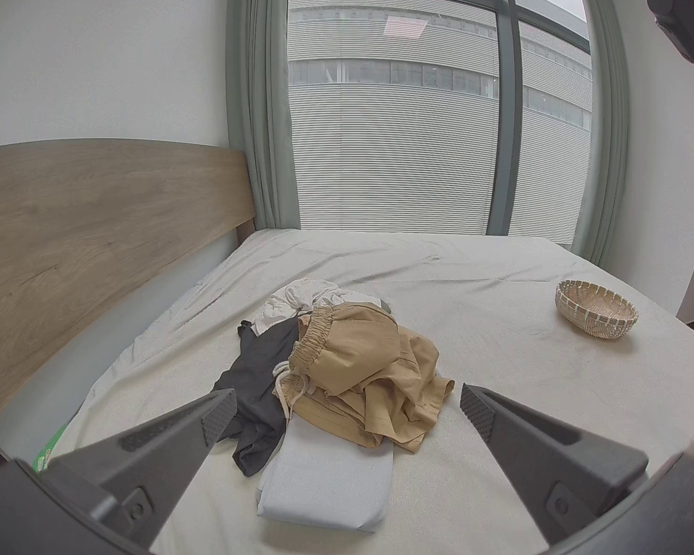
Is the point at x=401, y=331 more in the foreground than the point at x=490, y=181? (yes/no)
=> yes
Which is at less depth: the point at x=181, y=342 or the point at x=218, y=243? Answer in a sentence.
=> From the camera's viewpoint, the closer of the point at x=181, y=342 and the point at x=218, y=243 is the point at x=181, y=342.
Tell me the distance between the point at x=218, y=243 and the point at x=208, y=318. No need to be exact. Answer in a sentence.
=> As the crow flies, the point at x=218, y=243 to the point at x=208, y=318 is 64 cm.
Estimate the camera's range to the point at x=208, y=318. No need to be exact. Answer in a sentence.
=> From the viewpoint of this photo, the point at x=208, y=318 is 57 cm away.
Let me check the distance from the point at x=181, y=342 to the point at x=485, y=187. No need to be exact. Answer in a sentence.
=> The point at x=485, y=187 lies at a distance from the point at x=181, y=342 of about 180 cm.
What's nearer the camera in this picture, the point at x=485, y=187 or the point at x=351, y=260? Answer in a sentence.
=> Checking the point at x=485, y=187 against the point at x=351, y=260, the one with less depth is the point at x=351, y=260.
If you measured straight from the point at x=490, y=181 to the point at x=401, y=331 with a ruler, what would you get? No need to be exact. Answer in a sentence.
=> Between the point at x=490, y=181 and the point at x=401, y=331, the distance is 151 cm.
